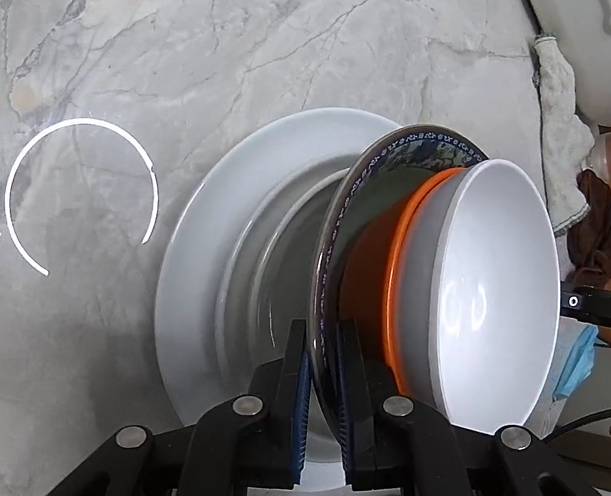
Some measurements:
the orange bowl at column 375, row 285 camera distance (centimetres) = 11.5
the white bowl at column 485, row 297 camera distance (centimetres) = 15.2
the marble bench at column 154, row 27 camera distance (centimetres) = 17.9
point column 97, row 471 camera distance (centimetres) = 5.4
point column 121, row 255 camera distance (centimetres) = 18.4
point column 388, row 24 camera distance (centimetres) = 27.5
